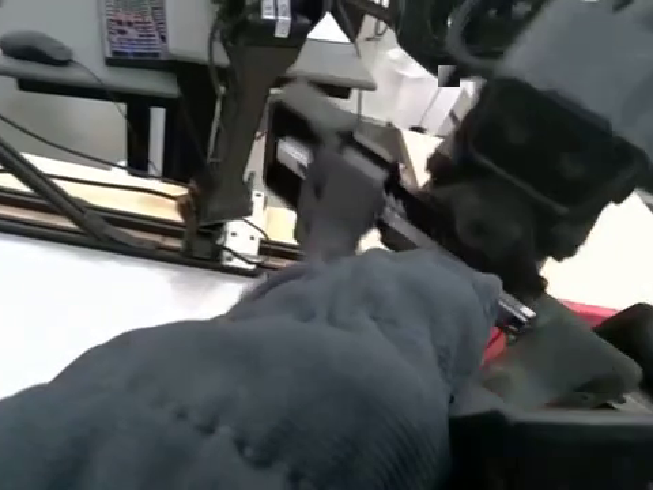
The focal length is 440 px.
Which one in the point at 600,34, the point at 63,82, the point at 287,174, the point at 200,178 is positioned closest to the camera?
the point at 600,34

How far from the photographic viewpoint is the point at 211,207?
585 mm

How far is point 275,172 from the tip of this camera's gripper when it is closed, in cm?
11.5

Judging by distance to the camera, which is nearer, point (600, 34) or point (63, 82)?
point (600, 34)

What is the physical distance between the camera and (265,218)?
774 mm

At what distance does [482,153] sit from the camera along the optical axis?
6.37 inches

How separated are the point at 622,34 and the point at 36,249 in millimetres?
696

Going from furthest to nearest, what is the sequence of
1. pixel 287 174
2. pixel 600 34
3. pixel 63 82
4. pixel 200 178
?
pixel 63 82 > pixel 200 178 > pixel 287 174 > pixel 600 34

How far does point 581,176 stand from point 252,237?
2.011 feet

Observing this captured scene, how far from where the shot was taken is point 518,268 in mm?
167

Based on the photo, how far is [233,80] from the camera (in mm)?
451

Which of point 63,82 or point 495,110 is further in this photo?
point 63,82

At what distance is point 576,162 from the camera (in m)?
0.147

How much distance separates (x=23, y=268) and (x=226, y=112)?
36.7 centimetres

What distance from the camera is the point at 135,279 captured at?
0.629 metres

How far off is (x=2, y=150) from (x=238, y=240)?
0.335 m

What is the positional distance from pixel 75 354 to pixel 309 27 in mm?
463

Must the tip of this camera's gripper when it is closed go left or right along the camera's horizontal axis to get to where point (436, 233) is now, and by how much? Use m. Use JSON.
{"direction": "right", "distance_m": 0.037}

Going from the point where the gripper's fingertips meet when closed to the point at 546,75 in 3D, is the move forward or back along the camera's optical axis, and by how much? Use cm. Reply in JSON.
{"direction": "forward", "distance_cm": 3.0}

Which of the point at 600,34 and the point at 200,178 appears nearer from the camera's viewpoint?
the point at 600,34

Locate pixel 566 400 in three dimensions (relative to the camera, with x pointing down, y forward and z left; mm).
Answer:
(48, 139, -74)

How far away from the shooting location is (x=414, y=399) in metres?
0.062

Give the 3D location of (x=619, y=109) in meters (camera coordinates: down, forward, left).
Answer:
(-0.040, 0.132, -0.086)

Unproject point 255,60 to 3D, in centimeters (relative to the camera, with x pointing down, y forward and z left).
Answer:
(-18.3, 43.6, 7.1)

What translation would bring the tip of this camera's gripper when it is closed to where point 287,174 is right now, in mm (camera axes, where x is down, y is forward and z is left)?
(-51, 94, 24)

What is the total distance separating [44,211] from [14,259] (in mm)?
87

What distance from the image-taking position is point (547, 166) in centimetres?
15.2
